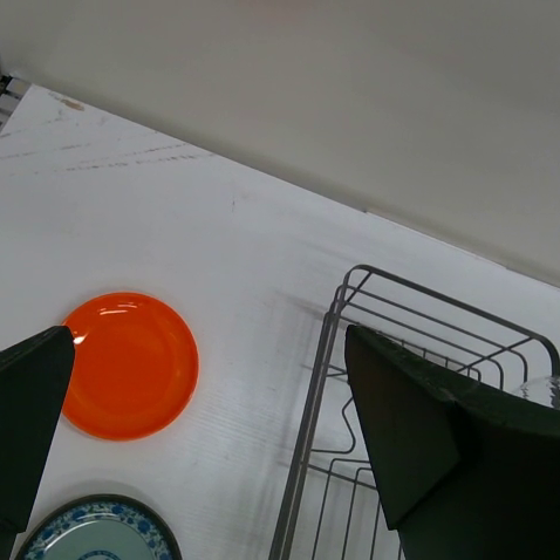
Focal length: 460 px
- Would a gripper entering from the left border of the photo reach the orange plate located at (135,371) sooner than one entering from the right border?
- yes
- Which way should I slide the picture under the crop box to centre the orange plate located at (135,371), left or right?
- right
